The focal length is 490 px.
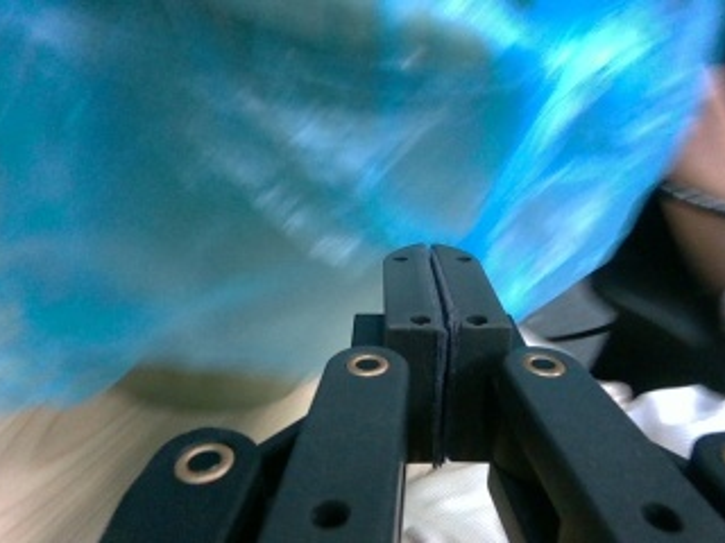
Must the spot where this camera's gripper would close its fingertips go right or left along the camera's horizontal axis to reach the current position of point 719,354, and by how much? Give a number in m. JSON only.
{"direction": "right", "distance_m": 0.285}

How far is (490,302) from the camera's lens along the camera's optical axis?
8.3 centimetres

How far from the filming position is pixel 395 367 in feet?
0.228

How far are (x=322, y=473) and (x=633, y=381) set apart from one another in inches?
18.61

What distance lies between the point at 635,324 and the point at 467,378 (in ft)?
1.333

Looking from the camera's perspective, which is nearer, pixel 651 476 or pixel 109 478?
pixel 651 476

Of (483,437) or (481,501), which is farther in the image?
(481,501)

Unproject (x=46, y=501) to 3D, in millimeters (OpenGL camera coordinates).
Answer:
(-117, -85, -186)

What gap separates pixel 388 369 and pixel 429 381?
12mm

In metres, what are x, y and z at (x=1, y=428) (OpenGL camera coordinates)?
(-0.141, -0.062, -0.196)

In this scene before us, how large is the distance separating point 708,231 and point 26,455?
471mm

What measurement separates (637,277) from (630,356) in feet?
0.241

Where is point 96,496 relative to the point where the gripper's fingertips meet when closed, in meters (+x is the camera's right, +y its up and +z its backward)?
(-0.116, -0.079, -0.079)

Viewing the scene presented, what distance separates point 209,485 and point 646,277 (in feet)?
1.599

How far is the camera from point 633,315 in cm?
41.6

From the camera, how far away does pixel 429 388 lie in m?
0.078

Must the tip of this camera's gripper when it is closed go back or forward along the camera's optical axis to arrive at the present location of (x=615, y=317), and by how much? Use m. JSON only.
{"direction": "forward", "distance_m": 0.314}

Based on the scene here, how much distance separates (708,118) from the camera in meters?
0.337

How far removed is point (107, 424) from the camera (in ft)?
0.692

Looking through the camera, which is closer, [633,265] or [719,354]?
[719,354]

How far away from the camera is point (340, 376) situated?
6.8 centimetres

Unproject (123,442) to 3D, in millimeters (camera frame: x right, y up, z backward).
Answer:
(-100, -72, -208)

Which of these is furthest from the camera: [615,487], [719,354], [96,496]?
[719,354]

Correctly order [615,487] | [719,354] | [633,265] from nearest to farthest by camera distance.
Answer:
[615,487]
[719,354]
[633,265]

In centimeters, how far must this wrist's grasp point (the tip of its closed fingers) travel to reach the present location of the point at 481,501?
22.9

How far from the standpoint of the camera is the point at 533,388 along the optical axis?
0.064 metres

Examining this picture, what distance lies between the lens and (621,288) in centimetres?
42.7
